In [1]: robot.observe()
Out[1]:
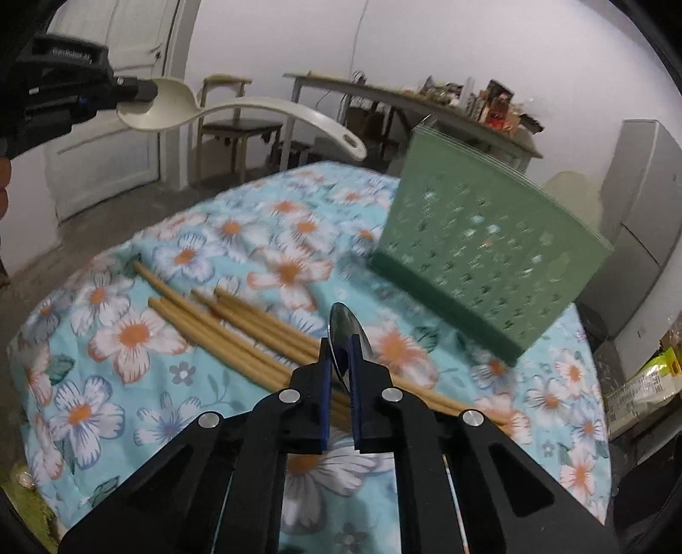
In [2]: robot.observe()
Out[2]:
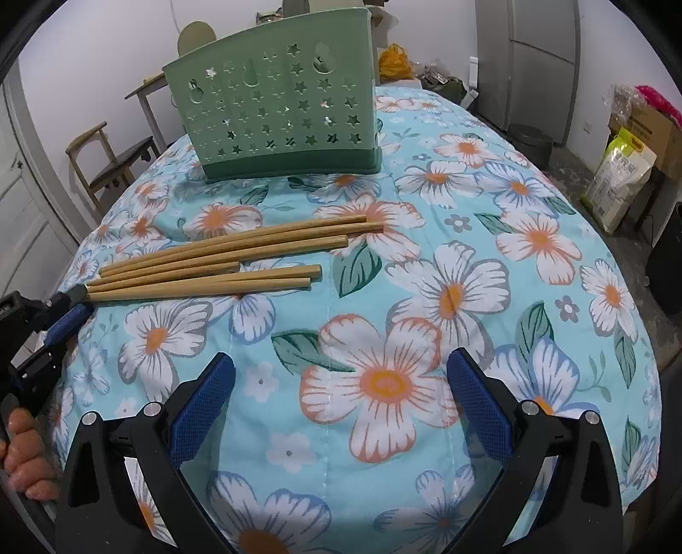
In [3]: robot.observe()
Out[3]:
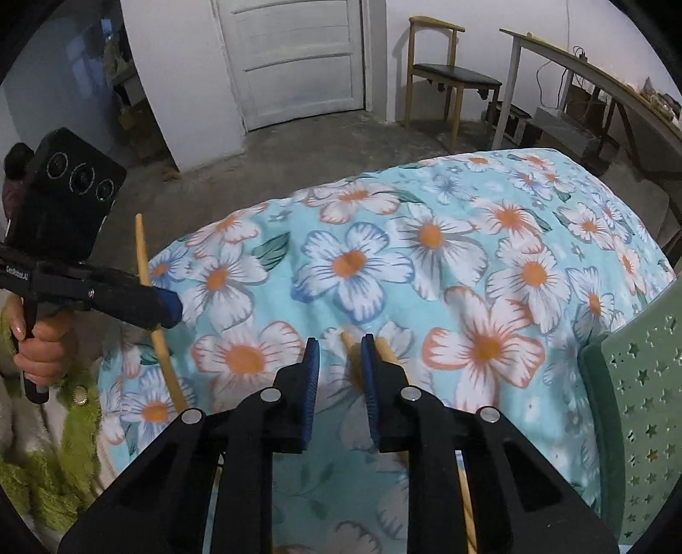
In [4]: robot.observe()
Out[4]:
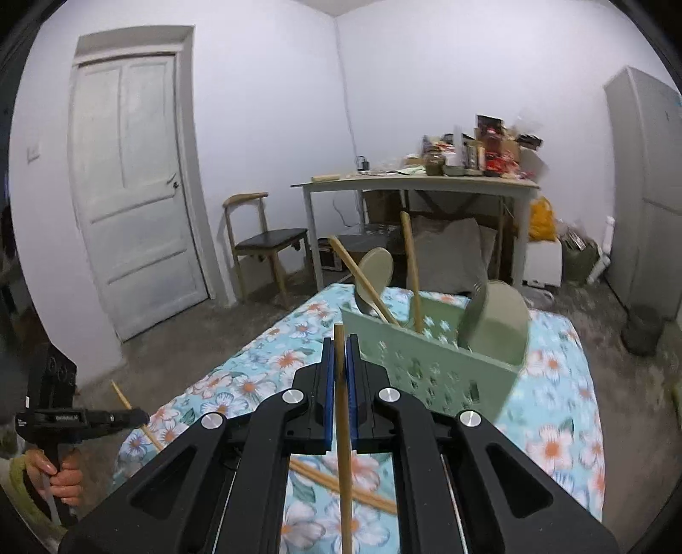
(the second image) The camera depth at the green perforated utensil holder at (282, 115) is 18 cm.
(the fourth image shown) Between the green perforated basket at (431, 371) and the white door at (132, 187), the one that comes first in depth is the green perforated basket.
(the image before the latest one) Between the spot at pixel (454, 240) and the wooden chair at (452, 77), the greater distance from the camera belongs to the wooden chair at (452, 77).
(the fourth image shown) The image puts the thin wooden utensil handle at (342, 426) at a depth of 11 cm.
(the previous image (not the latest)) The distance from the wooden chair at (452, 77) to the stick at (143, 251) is 129 cm.
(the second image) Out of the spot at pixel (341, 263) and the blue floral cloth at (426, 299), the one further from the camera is the spot at pixel (341, 263).
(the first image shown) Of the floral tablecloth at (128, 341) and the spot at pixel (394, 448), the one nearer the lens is the spot at pixel (394, 448).
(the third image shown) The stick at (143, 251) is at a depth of 10 cm.
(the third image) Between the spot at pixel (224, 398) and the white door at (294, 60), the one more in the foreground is the spot at pixel (224, 398).
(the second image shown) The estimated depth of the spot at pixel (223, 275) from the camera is 14 cm.
